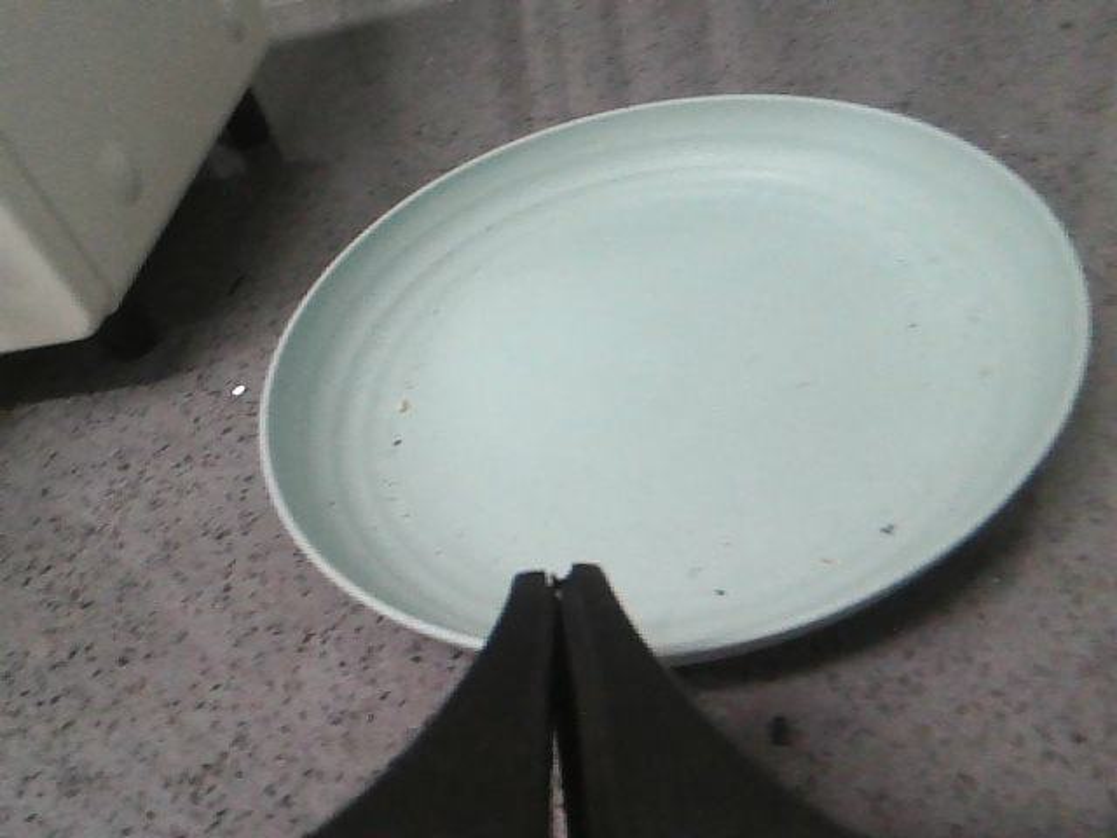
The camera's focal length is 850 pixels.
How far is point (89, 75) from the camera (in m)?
0.268
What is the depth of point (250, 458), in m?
0.254
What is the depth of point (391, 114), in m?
0.397
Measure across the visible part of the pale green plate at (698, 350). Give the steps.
Actual size: about 19.4 cm
Opposite edges: (267, 377), (1082, 377)
Size in pixels = 1082 - 267 = 815 px
